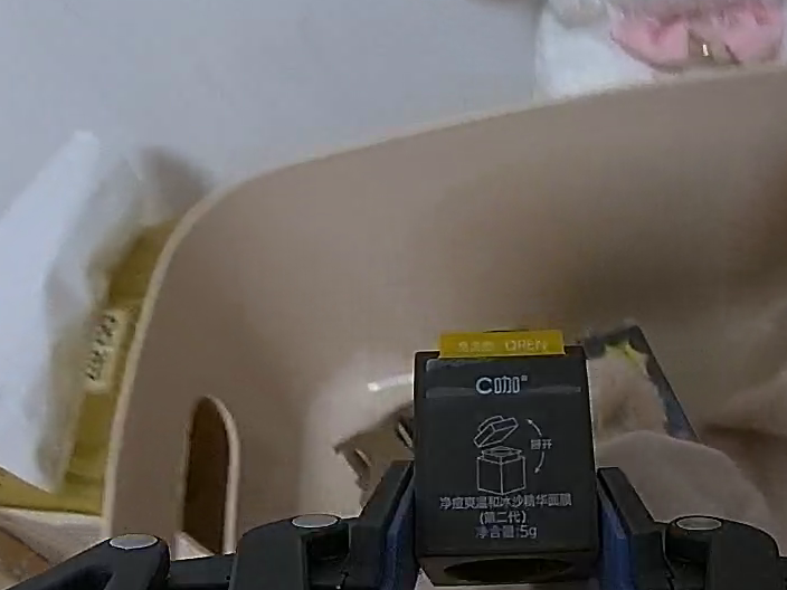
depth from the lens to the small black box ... 13.6 cm
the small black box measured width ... 2.9 cm
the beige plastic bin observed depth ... 27.7 cm
